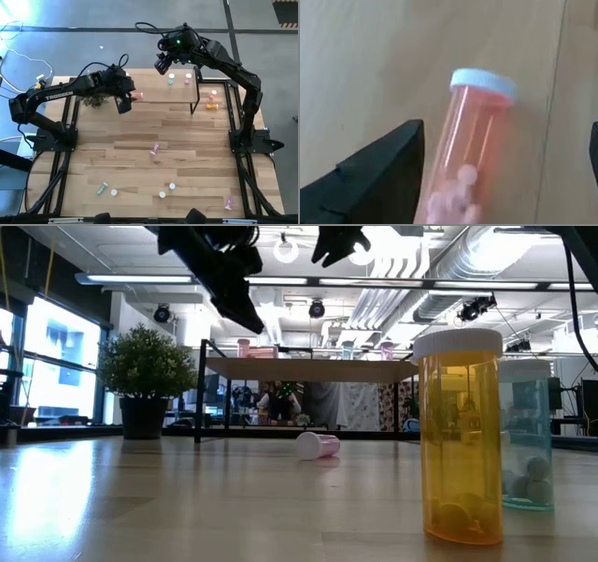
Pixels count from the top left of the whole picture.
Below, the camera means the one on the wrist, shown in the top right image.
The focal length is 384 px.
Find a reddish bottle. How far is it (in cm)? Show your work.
Pixel: (467, 158)
Endpoints: (438, 150), (494, 162)
Size in pixels = sqrt((494 - 438)**2 + (162 - 150)**2) = 57 px
Physical size ~ 2.5 cm
Distance from the camera = focal length * physical size / size in pixels = 384 * 2.5 / 57 = 16.8 cm
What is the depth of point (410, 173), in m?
0.088
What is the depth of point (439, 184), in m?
0.159
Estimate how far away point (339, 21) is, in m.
0.200
